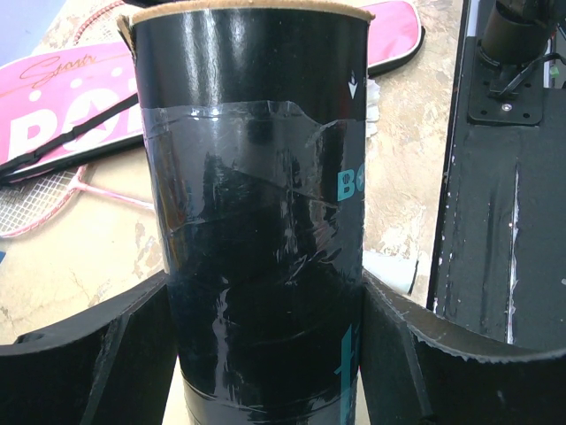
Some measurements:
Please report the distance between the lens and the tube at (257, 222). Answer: ~83 mm.
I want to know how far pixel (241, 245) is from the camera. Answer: ~84 mm.
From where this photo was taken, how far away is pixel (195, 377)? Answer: ~104 mm.
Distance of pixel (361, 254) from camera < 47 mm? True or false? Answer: False.
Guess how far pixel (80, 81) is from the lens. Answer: ~499 mm.
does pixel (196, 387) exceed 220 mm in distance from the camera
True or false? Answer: False.
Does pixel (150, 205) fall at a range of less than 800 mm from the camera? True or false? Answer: True.
